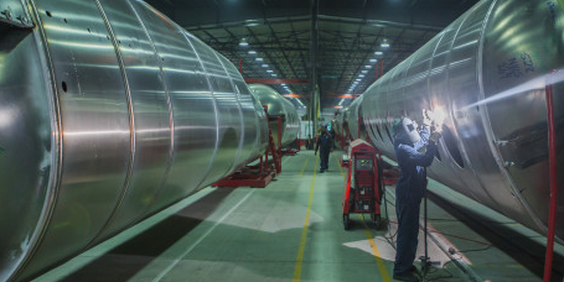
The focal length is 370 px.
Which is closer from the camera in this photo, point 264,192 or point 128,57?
point 128,57

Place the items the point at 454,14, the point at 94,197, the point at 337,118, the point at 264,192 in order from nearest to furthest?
1. the point at 94,197
2. the point at 264,192
3. the point at 454,14
4. the point at 337,118

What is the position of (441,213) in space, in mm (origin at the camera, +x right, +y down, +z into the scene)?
(3196, 1452, 7203)

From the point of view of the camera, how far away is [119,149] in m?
2.68

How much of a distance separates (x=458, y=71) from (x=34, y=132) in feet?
11.9

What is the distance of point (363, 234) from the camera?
19.6 feet

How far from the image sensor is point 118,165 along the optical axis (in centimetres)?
268

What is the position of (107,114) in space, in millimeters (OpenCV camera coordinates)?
(-1203, -181, 2556)

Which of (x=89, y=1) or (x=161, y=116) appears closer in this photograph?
(x=89, y=1)

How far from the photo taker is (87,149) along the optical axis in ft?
7.50

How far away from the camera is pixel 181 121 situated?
385 centimetres

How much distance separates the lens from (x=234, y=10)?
17.7 m

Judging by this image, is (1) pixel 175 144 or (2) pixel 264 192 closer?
(1) pixel 175 144

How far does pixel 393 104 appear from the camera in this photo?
6.68m

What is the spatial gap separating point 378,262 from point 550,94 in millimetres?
3217

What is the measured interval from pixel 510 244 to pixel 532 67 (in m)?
3.65

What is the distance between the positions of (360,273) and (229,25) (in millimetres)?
15667

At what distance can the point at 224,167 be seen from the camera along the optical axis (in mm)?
5951

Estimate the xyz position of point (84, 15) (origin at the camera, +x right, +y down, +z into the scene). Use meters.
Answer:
(-1.40, -0.89, 2.67)

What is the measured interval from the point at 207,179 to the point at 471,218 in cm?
490

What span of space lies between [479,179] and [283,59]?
1155 inches

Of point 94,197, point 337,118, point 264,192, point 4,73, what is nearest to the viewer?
point 4,73

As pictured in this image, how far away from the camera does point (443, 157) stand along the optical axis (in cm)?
445
